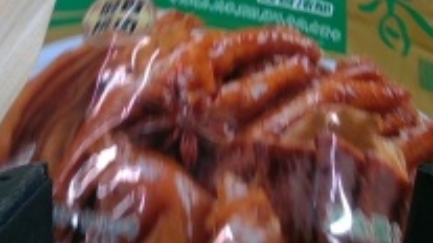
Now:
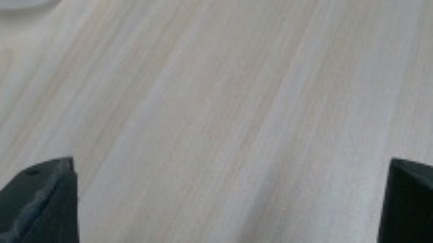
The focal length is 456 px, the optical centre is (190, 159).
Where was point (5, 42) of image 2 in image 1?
out of view
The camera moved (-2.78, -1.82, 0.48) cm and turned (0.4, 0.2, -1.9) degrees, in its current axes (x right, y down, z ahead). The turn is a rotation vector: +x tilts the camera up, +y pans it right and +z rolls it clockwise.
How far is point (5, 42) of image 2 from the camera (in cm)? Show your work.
In image 1: out of view, so can't triangulate
Depth by eye ≈ 15.5 cm
